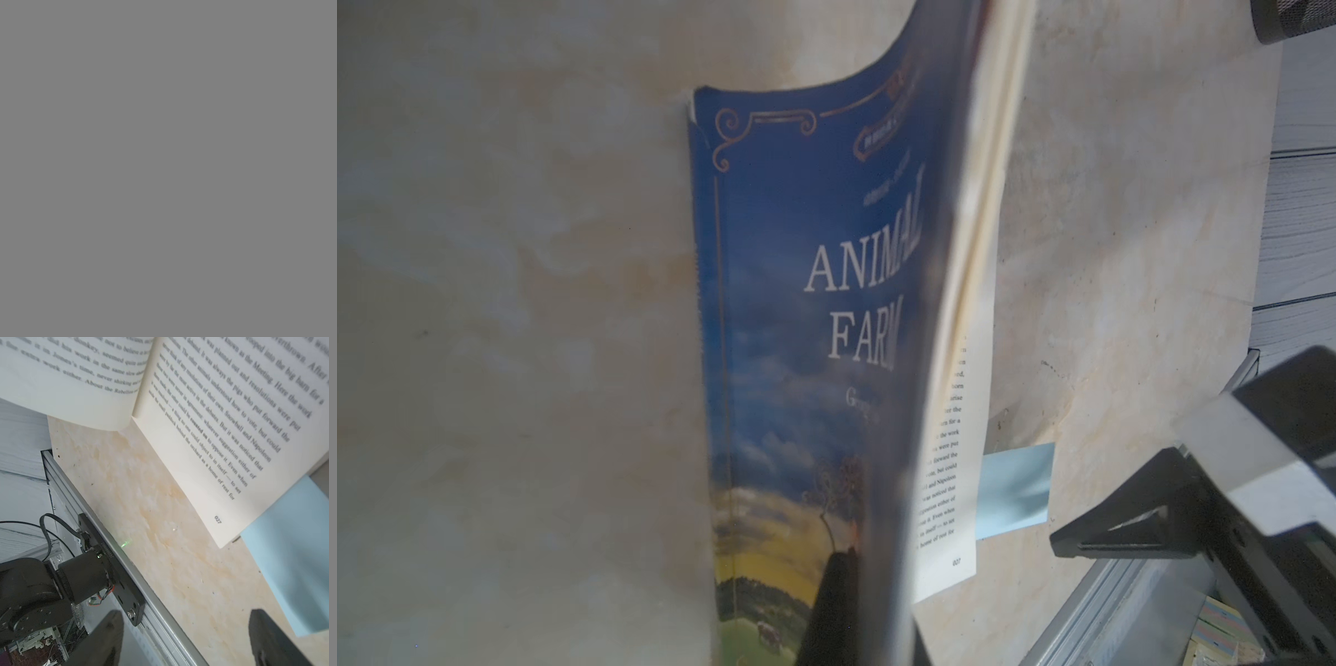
TCP lateral offset to the metal rail near [103, 530] (metres; count left as positive):
+0.137
depth to the metal rail near [103, 530] (metres):
0.326
